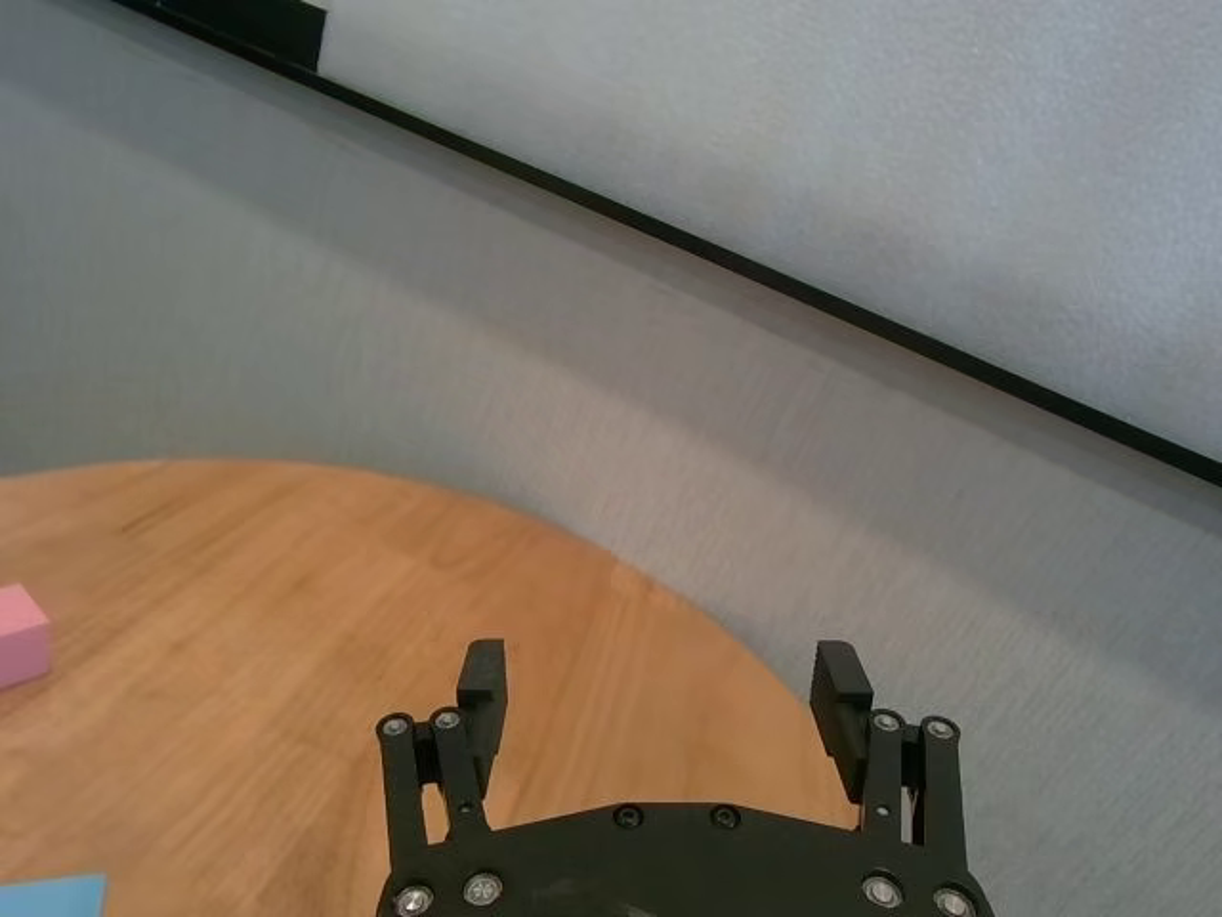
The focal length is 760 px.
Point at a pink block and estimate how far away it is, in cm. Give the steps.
Position in the image: (23, 621)
Opposite edges: (24, 591), (24, 681)
Span in the image = 681 - 591 = 90 px
Real span ≈ 3.8 cm
Depth = focal length · real span / span in the image = 760 · 3.8 / 90 = 32.1 cm
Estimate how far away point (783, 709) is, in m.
0.488
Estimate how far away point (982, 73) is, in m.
0.393
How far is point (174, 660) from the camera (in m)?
0.360
